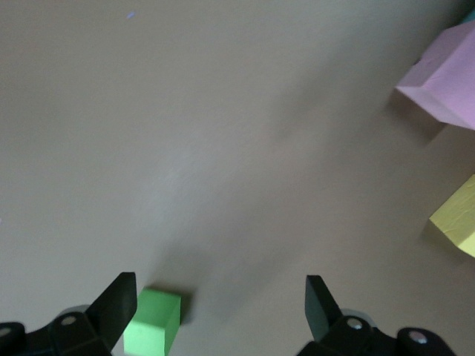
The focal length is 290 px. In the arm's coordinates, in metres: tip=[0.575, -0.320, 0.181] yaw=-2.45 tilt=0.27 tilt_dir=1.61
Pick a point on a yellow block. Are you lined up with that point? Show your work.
Yellow block: pixel (454, 218)
Going straight down, the gripper lands at: (257, 186)
Offset right in the picture ≈ 0.204 m
Offset up in the picture ≈ -0.018 m
Picture right, in the arm's axes = (cos(yaw), sin(yaw)) = (cos(-2.45), sin(-2.45)) = (-0.770, -0.638)
Picture up, in the arm's axes = (-sin(yaw), cos(yaw)) = (0.638, -0.770)
Move = offset right × picture right + offset up × picture up = 0.204 × (-0.770, -0.638) + (-0.018) × (0.638, -0.770) = (-0.169, -0.116) m
New position = tip + move = (0.575, -0.320) + (-0.169, -0.116) = (0.406, -0.436) m
Distance to move = √((-0.169)² + (-0.116)²) = 0.205 m
Lined up (within 0.02 m)? 0.205 ≥ 0.02, so no
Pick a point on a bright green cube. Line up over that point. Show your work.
Bright green cube: pixel (151, 331)
Going straight down, the gripper lands at: (257, 186)
Offset right in the picture ≈ -0.130 m
Offset up in the picture ≈ -0.182 m
Picture right, in the arm's axes = (cos(yaw), sin(yaw)) = (cos(-2.45), sin(-2.45)) = (-0.770, -0.638)
Picture up, in the arm's axes = (-sin(yaw), cos(yaw)) = (0.638, -0.770)
Move = offset right × picture right + offset up × picture up = -0.130 × (-0.770, -0.638) + (-0.182) × (0.638, -0.770) = (-0.016, 0.223) m
New position = tip + move = (0.575, -0.320) + (-0.016, 0.223) = (0.559, -0.097) m
Distance to move = √((-0.016)² + 0.223²) = 0.224 m
Lined up already (within 0.02 m)? 0.224 ≥ 0.02, so no
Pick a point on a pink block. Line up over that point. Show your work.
Pink block: pixel (439, 81)
Going straight down, the gripper lands at: (257, 186)
Offset right in the picture ≈ 0.151 m
Offset up in the picture ≈ 0.113 m
Picture right, in the arm's axes = (cos(yaw), sin(yaw)) = (cos(-2.45), sin(-2.45)) = (-0.770, -0.638)
Picture up, in the arm's axes = (-sin(yaw), cos(yaw)) = (0.638, -0.770)
Move = offset right × picture right + offset up × picture up = 0.151 × (-0.770, -0.638) + 0.113 × (0.638, -0.770) = (-0.044, -0.183) m
New position = tip + move = (0.575, -0.320) + (-0.044, -0.183) = (0.531, -0.503) m
Distance to move = √((-0.044)² + (-0.183)²) = 0.188 m
Lined up already (within 0.02 m)? 0.188 ≥ 0.02, so no
